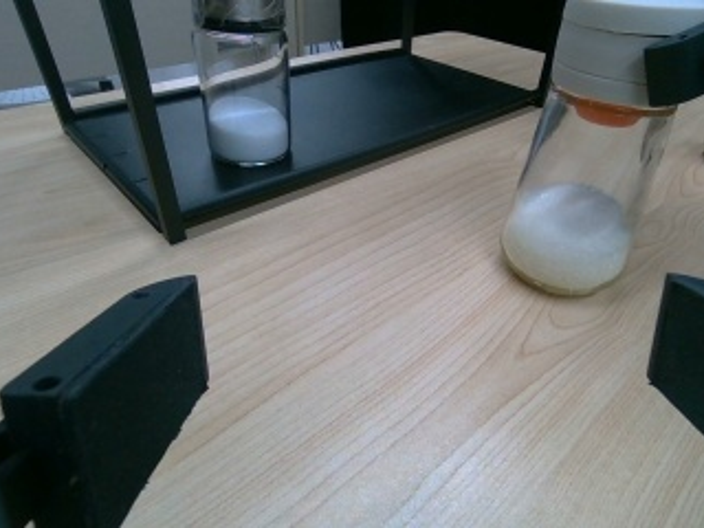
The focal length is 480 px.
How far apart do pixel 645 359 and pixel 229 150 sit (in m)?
0.297

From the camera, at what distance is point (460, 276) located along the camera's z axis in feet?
0.900

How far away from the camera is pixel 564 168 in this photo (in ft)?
0.748

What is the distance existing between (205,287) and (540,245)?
0.182 m

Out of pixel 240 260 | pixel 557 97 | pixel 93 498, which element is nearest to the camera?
pixel 93 498

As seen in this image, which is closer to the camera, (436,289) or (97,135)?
(436,289)

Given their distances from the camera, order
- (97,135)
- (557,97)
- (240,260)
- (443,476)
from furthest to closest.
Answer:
1. (97,135)
2. (240,260)
3. (557,97)
4. (443,476)

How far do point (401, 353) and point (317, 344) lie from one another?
0.040 meters

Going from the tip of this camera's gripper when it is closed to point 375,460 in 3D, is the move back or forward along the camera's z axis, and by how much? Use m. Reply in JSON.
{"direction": "forward", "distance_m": 0.072}

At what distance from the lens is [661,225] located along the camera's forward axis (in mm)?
322

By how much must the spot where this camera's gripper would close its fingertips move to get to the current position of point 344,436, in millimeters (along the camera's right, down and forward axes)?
(-18, 62, 81)

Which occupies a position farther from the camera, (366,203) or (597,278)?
(366,203)

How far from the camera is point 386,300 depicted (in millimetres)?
257

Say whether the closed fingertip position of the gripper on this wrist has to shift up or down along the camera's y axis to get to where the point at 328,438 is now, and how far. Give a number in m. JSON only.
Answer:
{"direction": "down", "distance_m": 0.063}

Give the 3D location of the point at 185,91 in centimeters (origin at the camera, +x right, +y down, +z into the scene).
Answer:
(-16.3, -17.0, 47.8)

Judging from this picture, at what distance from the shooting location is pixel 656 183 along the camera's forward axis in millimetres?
373

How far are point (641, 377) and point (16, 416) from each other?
0.788ft

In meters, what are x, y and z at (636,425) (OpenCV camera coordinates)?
(0.122, 0.069, 0.197)

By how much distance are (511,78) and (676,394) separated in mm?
574

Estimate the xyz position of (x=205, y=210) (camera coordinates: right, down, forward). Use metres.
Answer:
(-0.093, -0.035, 0.312)

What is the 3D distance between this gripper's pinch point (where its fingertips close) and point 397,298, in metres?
0.147

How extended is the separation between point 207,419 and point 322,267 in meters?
0.109

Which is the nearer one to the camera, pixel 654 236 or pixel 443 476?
pixel 443 476

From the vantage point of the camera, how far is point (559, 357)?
0.226m

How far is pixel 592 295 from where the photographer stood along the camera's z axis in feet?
0.860

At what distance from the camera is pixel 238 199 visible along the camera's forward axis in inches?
12.77

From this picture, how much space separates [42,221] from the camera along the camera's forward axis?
0.316 m
